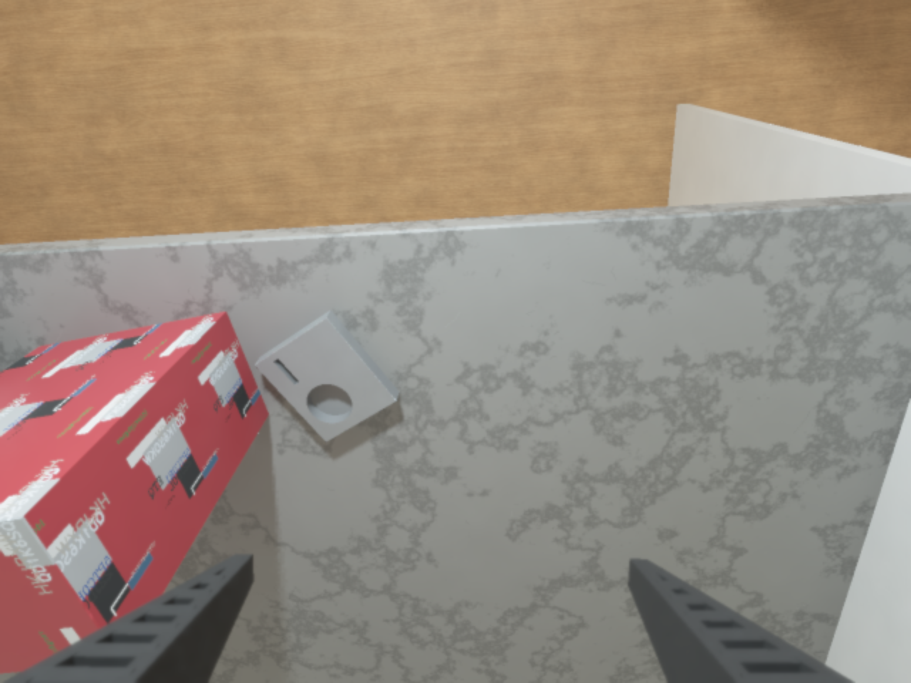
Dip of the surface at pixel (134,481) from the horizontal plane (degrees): 90
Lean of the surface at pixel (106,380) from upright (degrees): 0
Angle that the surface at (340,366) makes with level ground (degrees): 0
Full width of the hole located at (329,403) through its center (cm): 4.0
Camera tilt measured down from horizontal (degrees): 64
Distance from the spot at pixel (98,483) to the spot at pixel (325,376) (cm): 20.0
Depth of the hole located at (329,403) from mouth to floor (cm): 1.2
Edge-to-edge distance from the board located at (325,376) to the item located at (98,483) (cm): 1.3
